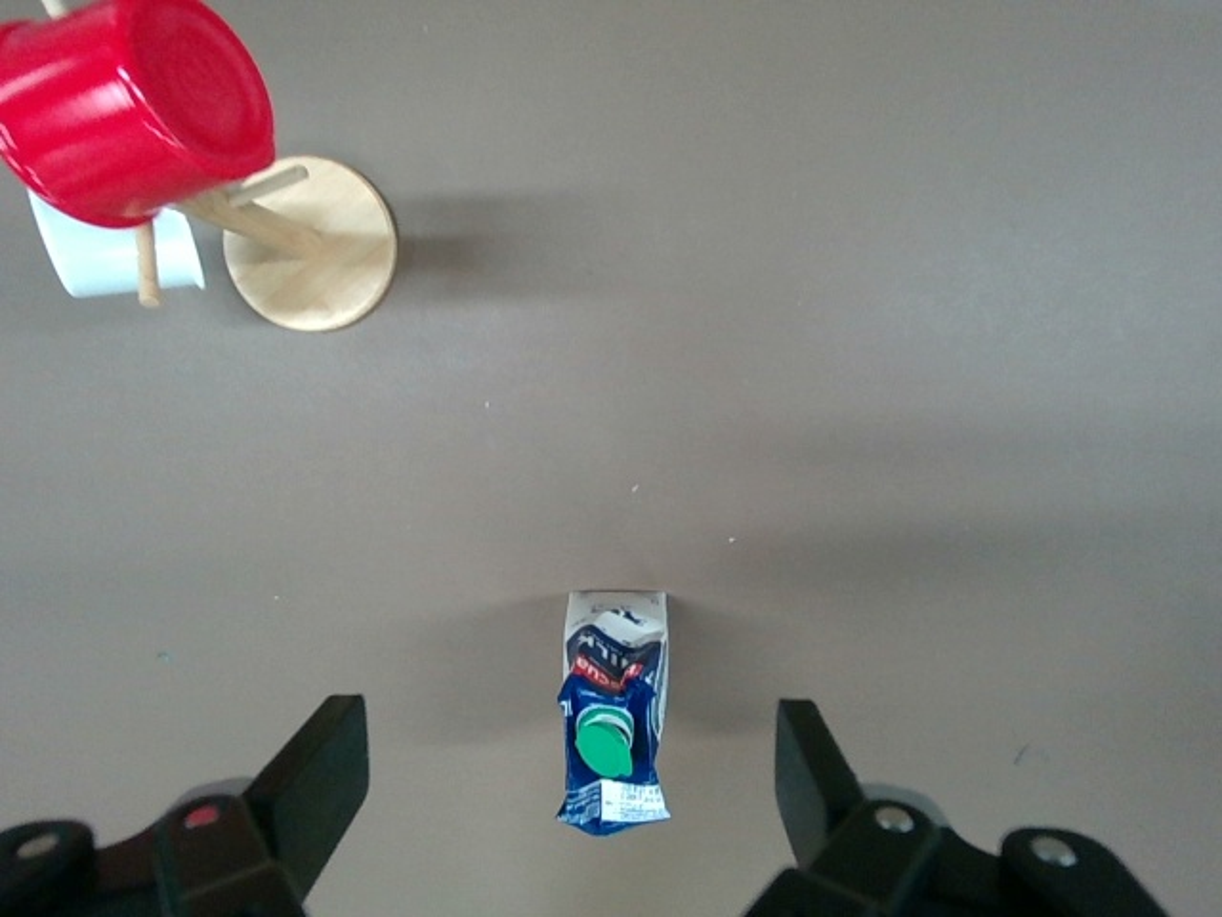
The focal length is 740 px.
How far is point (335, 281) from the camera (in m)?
0.54
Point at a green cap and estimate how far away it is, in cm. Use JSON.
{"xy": [604, 726], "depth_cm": 38.9}
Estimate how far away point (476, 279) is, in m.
0.55
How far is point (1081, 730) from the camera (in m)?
0.60
